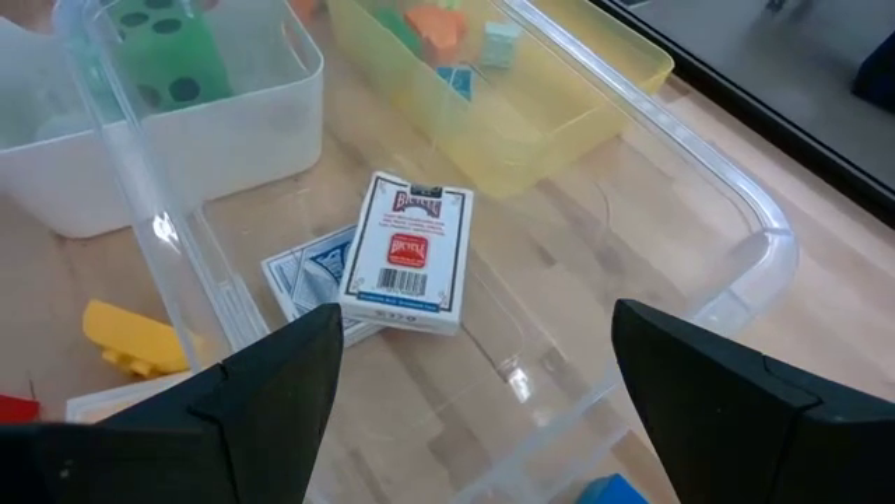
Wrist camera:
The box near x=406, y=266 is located 0.150 meters from the end effector's fingertips.
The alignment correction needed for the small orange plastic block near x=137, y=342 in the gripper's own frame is 0.163 meters to the left and 0.065 meters down.
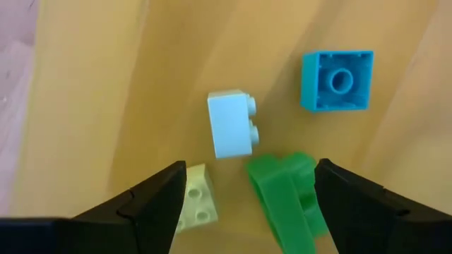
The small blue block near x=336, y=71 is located 0.070 meters from the end effector's fingertips.
